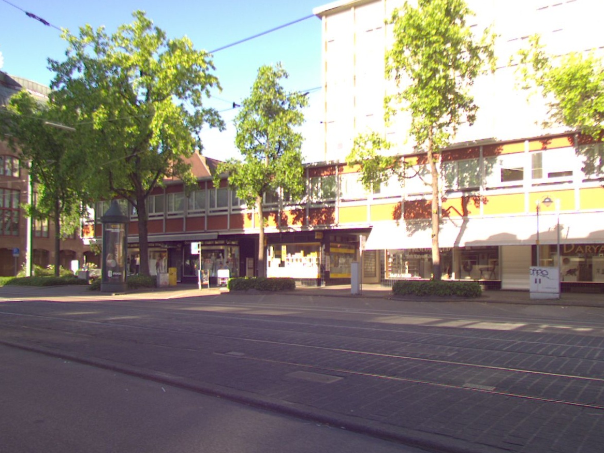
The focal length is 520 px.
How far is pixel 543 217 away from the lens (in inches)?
1029

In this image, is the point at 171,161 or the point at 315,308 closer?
the point at 315,308

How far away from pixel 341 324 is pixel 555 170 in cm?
1869

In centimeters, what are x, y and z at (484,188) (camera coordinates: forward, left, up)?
(2800, -975, 195)

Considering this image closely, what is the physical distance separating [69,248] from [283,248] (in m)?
40.0

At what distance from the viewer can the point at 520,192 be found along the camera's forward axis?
26.9 meters

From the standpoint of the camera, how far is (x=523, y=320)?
1524 cm

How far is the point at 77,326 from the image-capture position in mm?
11427

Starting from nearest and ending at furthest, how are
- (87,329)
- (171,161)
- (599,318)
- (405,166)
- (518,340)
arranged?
1. (518,340)
2. (87,329)
3. (599,318)
4. (405,166)
5. (171,161)

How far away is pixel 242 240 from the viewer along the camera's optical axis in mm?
42293

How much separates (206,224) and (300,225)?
27.6 ft

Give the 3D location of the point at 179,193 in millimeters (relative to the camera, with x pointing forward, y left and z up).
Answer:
(40775, 9725, 2491)

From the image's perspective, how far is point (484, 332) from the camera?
1074 centimetres

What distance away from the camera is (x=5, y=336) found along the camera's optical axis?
31.7 ft

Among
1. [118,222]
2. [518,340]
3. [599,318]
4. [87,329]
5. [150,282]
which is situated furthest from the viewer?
[150,282]

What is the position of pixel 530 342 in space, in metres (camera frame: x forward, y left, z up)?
(9.27, -4.09, -2.03)

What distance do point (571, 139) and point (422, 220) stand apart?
8.37 meters

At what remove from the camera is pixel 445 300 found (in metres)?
22.6

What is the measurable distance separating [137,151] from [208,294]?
41.9 feet

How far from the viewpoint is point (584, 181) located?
83.2ft

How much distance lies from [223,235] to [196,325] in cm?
2918

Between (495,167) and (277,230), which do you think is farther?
(277,230)

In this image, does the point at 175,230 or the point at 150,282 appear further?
the point at 175,230
